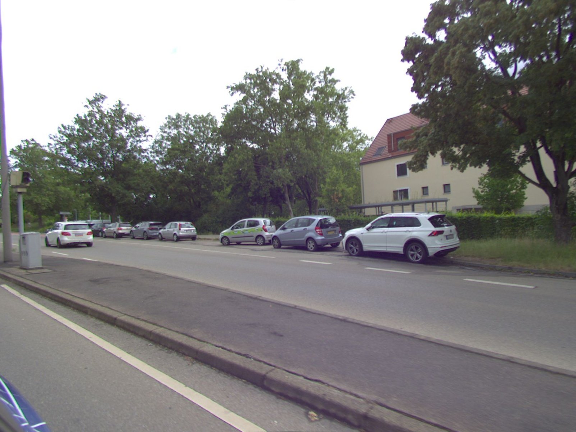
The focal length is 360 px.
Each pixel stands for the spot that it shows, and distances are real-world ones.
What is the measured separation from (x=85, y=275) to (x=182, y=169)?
3317cm

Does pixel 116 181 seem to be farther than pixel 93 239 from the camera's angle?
Yes

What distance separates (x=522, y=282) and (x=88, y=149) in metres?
40.8

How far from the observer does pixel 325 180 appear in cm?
3898

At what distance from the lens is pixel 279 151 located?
35.7 meters

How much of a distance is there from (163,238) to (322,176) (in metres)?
18.5

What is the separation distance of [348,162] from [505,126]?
117 ft

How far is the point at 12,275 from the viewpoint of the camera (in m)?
10.2

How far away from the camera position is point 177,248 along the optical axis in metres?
22.1

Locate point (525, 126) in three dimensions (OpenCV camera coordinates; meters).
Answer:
(8.68, -3.19, 12.99)

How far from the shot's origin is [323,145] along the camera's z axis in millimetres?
46565

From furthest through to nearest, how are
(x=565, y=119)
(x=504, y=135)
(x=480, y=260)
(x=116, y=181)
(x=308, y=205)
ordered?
1. (x=308, y=205)
2. (x=116, y=181)
3. (x=480, y=260)
4. (x=504, y=135)
5. (x=565, y=119)

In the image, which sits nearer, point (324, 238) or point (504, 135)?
point (504, 135)

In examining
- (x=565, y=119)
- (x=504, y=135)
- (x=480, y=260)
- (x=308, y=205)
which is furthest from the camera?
(x=308, y=205)

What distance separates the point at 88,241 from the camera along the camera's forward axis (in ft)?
69.1

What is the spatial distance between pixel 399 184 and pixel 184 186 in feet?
82.1

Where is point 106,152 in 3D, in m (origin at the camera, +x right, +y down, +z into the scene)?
(-21.47, -7.27, 42.79)

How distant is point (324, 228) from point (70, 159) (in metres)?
37.1

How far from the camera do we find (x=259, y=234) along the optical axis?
2050 centimetres

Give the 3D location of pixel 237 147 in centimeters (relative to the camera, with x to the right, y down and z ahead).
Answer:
(-556, -738, 3970)

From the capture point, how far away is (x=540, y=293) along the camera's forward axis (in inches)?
287

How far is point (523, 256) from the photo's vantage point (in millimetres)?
11724

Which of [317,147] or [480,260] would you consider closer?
[480,260]
